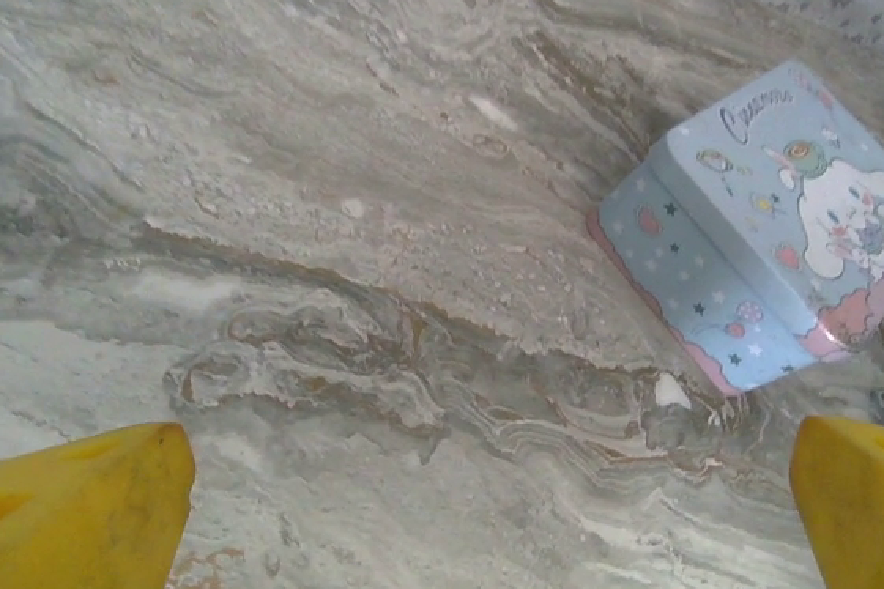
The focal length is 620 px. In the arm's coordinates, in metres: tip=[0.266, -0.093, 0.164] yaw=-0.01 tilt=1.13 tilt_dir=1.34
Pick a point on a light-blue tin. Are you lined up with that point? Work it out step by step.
Light-blue tin: at (772, 230)
Spot straight below the gripper: (299, 571)
Gap right in the image ≈ 0.176 m
Gap up in the image ≈ 0.139 m
Image right, in the arm's axes = (cos(yaw), sin(yaw)) = (cos(-0.01), sin(-0.01)) = (1.000, -0.010)
Image up, in the arm's axes = (-sin(yaw), cos(yaw)) = (0.010, 1.000)
Move = gap right × image right + gap up × image up = 0.176 × (1.000, -0.010) + 0.139 × (0.010, 1.000) = (0.177, 0.137) m
Target = tip + move = (0.266, -0.093) + (0.177, 0.137) = (0.443, 0.044) m
Distance to move = √(0.177² + 0.137²) = 0.224 m
Lined up (within 0.02 m)? 0.224 ≥ 0.02, so no
